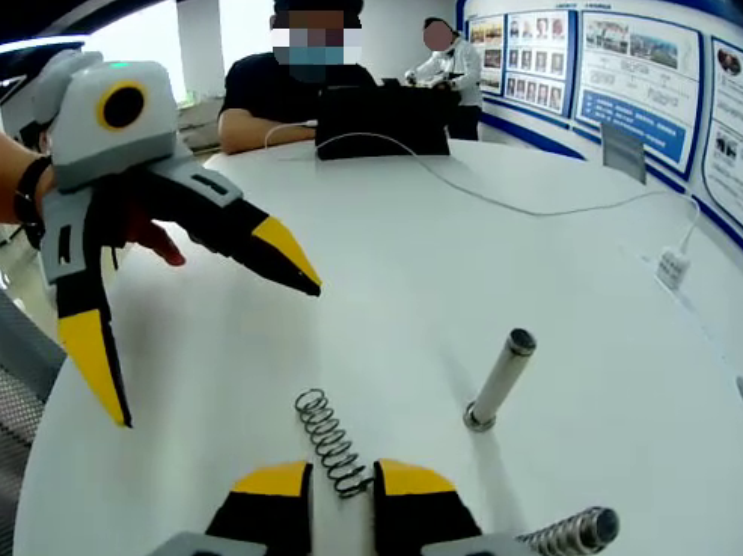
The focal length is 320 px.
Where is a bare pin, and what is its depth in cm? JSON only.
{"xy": [502, 378], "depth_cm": 11.1}
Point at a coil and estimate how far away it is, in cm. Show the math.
Position in the image: (330, 433)
Edge pixels: (313, 452), (346, 435)
Apparent span = √((346 - 313)² + (452 - 435)²) = 37 px
True span ≈ 1.7 cm
Distance = focal length · true span / apparent span = 320 · 1.7 / 37 = 14.7 cm
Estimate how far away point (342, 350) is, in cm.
17.8
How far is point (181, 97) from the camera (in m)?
2.908
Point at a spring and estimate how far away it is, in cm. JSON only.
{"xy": [571, 534], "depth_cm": 6.0}
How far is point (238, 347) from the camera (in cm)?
18.1
